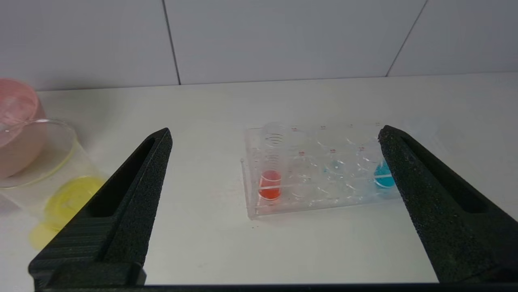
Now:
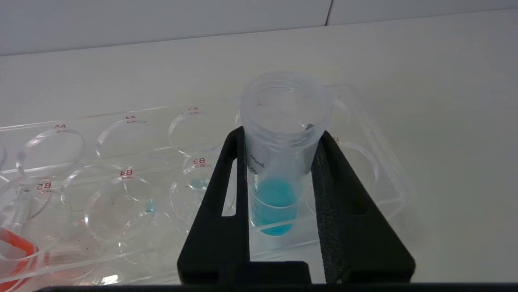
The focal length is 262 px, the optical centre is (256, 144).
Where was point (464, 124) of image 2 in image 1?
[466, 141]
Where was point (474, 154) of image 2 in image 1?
[471, 158]
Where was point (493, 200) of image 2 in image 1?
[481, 182]
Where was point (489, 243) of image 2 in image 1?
hidden
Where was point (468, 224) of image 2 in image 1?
hidden
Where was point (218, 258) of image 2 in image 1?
on the gripper
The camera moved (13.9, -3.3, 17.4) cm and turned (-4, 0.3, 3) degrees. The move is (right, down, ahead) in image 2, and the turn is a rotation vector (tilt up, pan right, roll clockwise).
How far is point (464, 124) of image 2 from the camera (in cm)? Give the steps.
Same point in image 1: (466, 141)
Lens distortion: small
Without the rotation = (466, 141) rotated by (4, -0.3, -3) degrees = (464, 112)
Parallax in y = 112 - 124 = -12 px
Pixels from centre = 112 - 144 = -32 px
Depth = (focal length × move down - pixels from centre × move ahead) / parallax = (262 × (-3.3) - (-32) × 17.4) / (-12) = (-864.6 - (-556.8)) / (-12) = -307.8 / (-12) = 25.7 cm
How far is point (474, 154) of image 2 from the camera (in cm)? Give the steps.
Same point in image 1: (471, 158)
Lens distortion: small
Without the rotation = (471, 158) rotated by (4, -0.3, -3) degrees = (469, 128)
Parallax in y = 128 - 154 = -26 px
Pixels from centre = 128 - 144 = -16 px
Depth = (focal length × move down - pixels from centre × move ahead) / parallax = (262 × (-3.3) - (-16) × 17.4) / (-26) = (-864.6 - (-278.4)) / (-26) = -586.2 / (-26) = 22.5 cm
